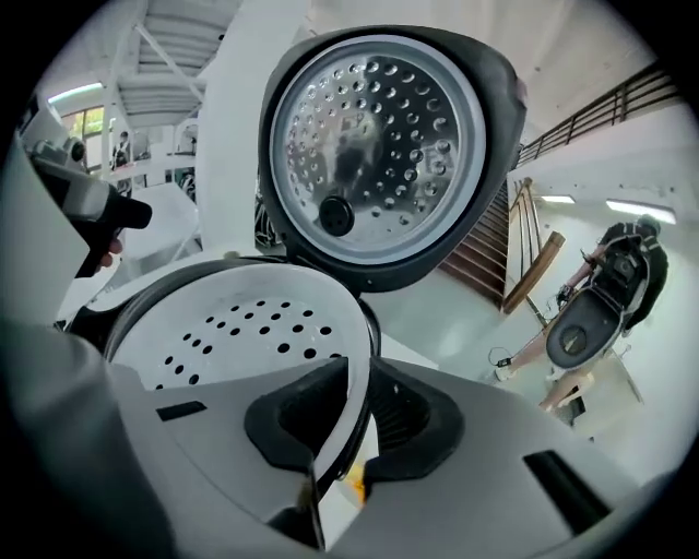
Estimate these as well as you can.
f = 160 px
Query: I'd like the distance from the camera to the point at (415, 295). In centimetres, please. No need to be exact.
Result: 170 centimetres
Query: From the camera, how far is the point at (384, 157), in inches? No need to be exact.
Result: 5 inches
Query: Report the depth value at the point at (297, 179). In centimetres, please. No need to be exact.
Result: 18 centimetres
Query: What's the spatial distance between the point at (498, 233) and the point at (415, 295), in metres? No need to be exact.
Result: 2.36 metres
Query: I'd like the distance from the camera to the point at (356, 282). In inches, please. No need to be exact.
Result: 7 inches
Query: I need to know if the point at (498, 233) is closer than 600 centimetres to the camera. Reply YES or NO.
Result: YES
